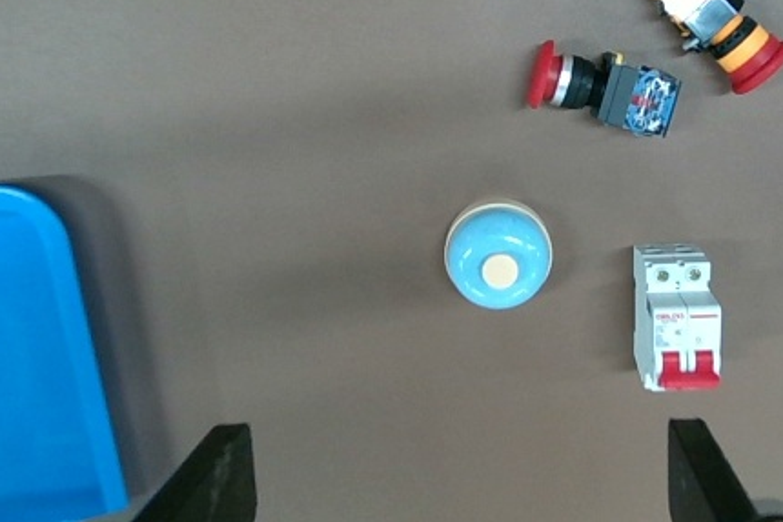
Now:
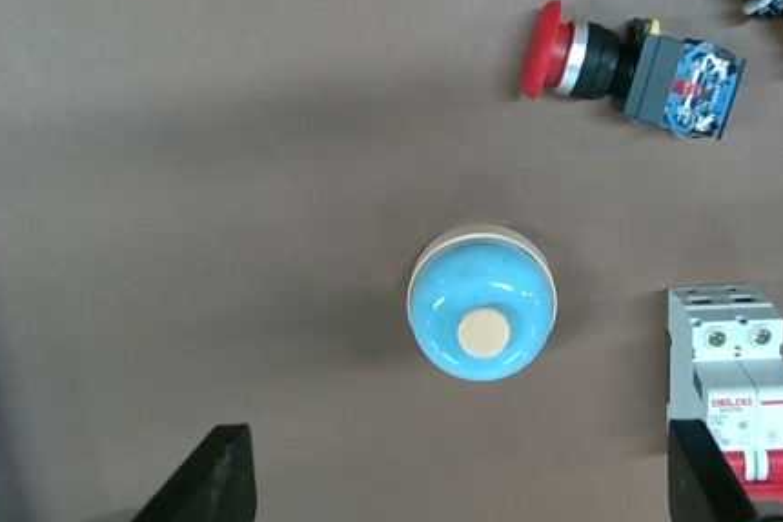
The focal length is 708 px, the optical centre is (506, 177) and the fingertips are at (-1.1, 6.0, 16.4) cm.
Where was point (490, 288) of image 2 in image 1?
[505, 242]
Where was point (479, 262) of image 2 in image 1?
[497, 223]
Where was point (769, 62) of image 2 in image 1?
[703, 83]
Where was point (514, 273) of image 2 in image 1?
[522, 232]
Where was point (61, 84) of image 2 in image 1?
[189, 93]
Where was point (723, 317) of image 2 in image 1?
[668, 261]
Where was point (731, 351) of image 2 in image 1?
[673, 285]
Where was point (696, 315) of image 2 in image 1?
[649, 260]
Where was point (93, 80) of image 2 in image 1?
[213, 91]
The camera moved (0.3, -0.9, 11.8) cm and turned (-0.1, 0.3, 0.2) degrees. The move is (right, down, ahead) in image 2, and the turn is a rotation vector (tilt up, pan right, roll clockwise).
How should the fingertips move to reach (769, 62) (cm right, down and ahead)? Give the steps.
Match in image 1: (703, 83)
Lens distortion: small
Corrected for the turn = (703, 83) rotated by (0.1, -0.3, -0.2) degrees = (699, 81)
Shift in x = 699 - 769 = -70 px
Pixels from centre = 699 - 506 = 193 px
Depth = (focal length · move right - pixels from centre · move ahead) / shift = (708 · 0.3 - 193 · 11.8) / (-70) = (212.4 - 2277.4) / (-70) = -2065 / (-70) = 29.5 cm
Right of the camera = (x - centre x) · depth / focal length = (769 - 506) · 29.5 / 708 = 11.0 cm
Down from the camera = (y - centre y) · depth / focal length = (62 - 177) · 29.5 / 708 = -4.8 cm
From the fingertips = (right, down, depth) - fingertips = (11.0, -4.8, 29.5) - (-1.1, 6.0, 16.4) = (12.1, -10.8, 13.1) cm
Between the fingers? no
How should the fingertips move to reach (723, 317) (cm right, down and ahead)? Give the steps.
Match in image 1: (668, 261)
Lens distortion: small
Corrected for the turn = (668, 261) rotated by (0.1, -0.3, -0.2) degrees = (664, 259)
Shift in x = 664 - 723 = -59 px
Pixels from centre = 664 - 506 = 158 px
Depth = (focal length · move right - pixels from centre · move ahead) / shift = (708 · 0.3 - 158 · 11.8) / (-59) = (212.4 - 1864.4) / (-59) = -1652 / (-59) = 28.0 cm
Right of the camera = (x - centre x) · depth / focal length = (723 - 506) · 28.0 / 708 = 8.6 cm
Down from the camera = (y - centre y) · depth / focal length = (317 - 177) · 28.0 / 708 = 5.5 cm
From the fingertips = (right, down, depth) - fingertips = (8.6, 5.5, 28.0) - (-1.1, 6.0, 16.4) = (9.7, -0.5, 11.6) cm
Between the fingers? no
